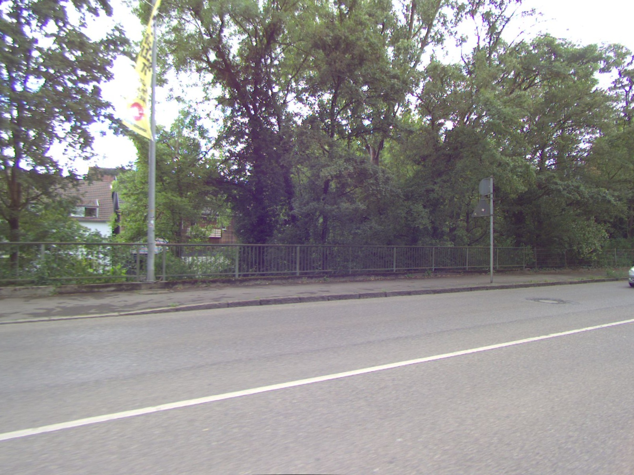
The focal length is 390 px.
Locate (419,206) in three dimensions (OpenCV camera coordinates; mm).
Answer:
(3938, -1140, 15293)

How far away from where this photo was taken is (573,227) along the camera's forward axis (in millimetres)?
21308

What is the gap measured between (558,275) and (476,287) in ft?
20.3

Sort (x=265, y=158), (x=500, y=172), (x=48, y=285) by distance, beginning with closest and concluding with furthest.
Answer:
(x=48, y=285)
(x=500, y=172)
(x=265, y=158)

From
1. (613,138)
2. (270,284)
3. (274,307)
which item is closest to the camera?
(274,307)

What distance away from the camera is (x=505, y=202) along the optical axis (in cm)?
2214

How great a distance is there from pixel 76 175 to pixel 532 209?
21.2m

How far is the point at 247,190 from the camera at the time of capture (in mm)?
17659

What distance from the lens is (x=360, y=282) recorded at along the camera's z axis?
1191 centimetres

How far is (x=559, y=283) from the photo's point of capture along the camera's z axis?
14.8 metres

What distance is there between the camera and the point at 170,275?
11.8 metres

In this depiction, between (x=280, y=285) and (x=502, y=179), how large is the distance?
31.4ft

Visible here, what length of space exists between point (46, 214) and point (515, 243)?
21.6m

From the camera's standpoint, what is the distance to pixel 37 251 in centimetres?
1099

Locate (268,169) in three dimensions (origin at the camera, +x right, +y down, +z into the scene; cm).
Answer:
(-219, -291, 1730)

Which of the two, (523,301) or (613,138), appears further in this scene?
(613,138)

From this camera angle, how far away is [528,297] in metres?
10.8

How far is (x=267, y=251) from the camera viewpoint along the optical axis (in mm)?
15073

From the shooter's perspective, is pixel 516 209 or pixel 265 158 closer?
pixel 265 158

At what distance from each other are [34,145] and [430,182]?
13811 mm

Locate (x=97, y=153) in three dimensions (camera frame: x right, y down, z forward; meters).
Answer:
(-7.16, -2.63, 12.40)

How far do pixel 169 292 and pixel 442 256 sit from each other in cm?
1332

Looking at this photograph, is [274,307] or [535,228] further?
[535,228]
